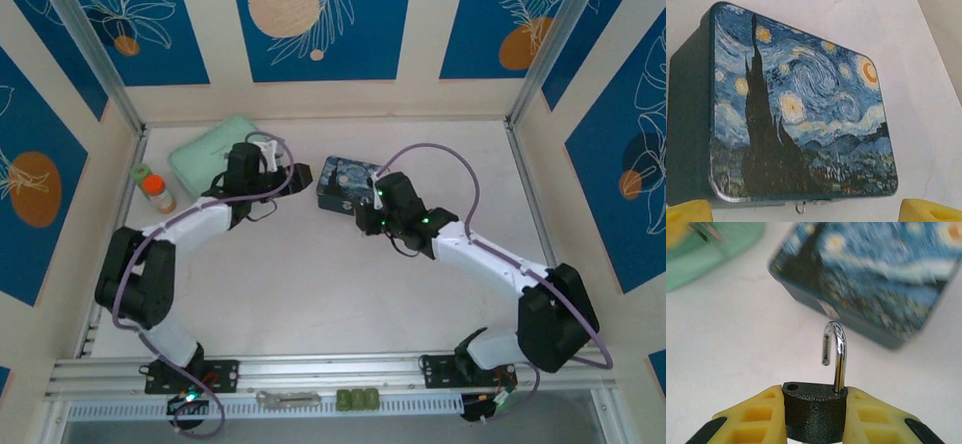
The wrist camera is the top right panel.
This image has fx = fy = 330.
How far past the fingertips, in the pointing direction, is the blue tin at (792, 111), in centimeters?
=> Roughly 12.8 centimeters.
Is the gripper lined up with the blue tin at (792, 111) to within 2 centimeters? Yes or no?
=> No
